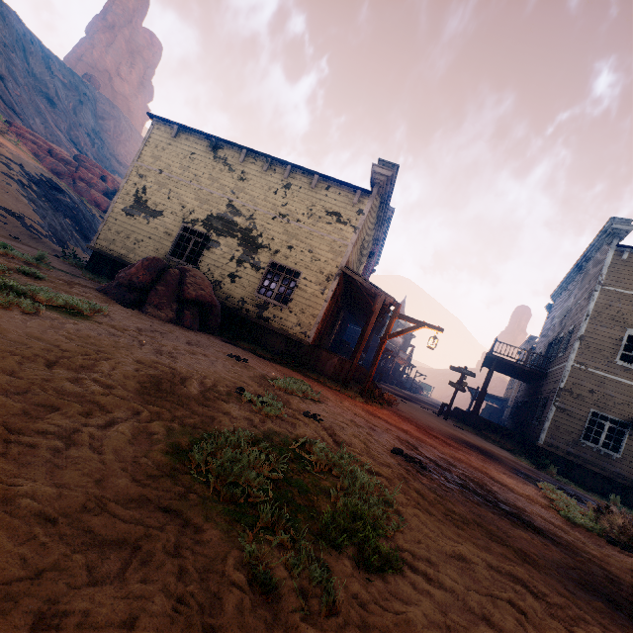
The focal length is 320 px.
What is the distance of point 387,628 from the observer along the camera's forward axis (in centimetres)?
154

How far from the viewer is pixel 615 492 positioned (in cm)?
1323

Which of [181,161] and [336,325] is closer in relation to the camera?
[181,161]

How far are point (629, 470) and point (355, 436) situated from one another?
1534cm

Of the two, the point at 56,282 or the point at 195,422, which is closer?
the point at 195,422

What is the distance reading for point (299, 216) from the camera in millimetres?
12352

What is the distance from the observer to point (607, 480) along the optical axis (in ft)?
44.0

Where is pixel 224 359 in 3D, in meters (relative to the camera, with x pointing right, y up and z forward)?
(-2.00, -0.93, 6.86)

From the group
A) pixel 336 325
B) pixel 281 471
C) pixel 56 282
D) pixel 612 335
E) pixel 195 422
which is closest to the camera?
pixel 281 471

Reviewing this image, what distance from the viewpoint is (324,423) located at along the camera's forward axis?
16.7 ft

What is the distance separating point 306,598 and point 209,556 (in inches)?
20.1

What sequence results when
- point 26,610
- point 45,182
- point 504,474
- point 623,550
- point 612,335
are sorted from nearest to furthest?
1. point 26,610
2. point 623,550
3. point 504,474
4. point 612,335
5. point 45,182

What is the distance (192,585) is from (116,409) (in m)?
1.74

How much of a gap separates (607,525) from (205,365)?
7.96 meters

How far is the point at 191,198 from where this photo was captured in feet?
42.4

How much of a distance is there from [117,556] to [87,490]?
0.44 metres

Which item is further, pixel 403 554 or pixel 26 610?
pixel 403 554

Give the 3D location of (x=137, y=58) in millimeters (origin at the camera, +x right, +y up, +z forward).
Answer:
(-44032, 63548, 78062)

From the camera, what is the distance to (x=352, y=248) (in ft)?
39.6

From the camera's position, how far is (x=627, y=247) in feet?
48.8

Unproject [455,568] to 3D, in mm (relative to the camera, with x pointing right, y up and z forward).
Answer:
(1077, -1951, 2453)

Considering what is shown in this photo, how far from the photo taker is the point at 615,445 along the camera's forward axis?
13.6 m

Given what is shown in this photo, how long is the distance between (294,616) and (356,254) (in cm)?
1390
